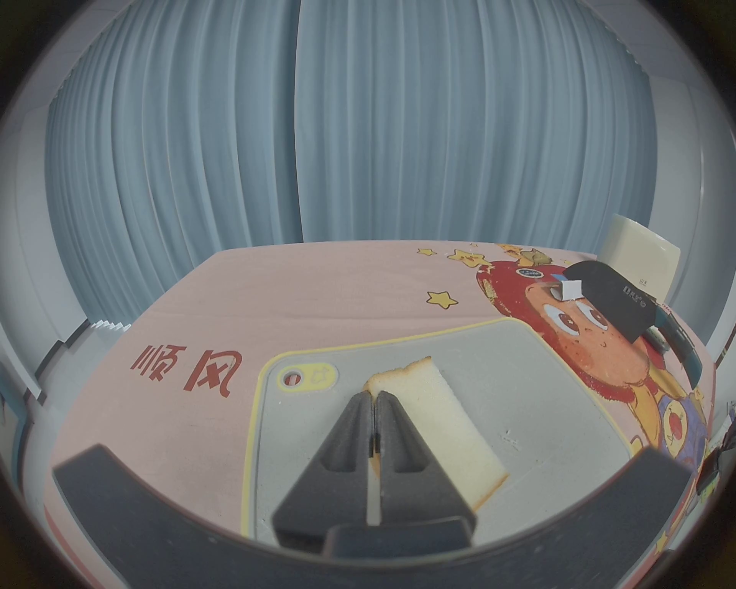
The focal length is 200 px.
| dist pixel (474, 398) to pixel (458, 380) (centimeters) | 1.8 |
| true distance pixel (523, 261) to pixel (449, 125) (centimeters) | 70.1 |
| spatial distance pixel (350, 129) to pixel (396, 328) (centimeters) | 83.0 |
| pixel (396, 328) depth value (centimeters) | 18.6 |
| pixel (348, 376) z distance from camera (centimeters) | 13.9 |
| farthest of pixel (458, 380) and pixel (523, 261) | pixel (523, 261) |
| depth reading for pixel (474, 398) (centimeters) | 11.9 |
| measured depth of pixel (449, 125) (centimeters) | 63.8 |
